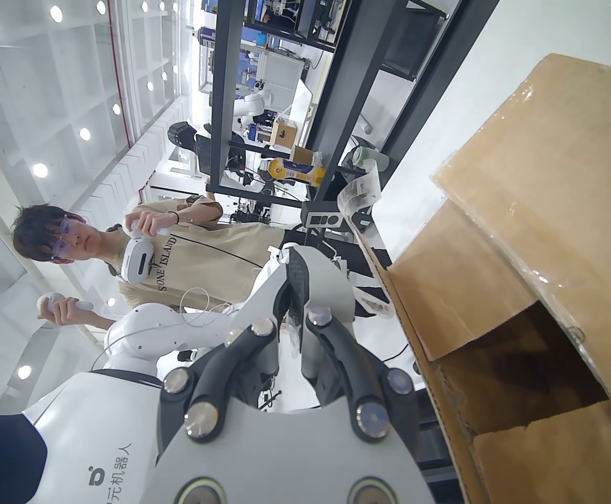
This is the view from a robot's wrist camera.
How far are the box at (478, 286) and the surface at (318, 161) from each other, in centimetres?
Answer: 66.4 cm
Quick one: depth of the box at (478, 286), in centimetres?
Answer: 18.8 cm
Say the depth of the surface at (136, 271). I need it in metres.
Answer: 0.797 m
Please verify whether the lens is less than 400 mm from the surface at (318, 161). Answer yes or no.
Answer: no
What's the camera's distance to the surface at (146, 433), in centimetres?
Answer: 30.4 cm
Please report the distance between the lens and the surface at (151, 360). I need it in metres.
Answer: 0.419 m
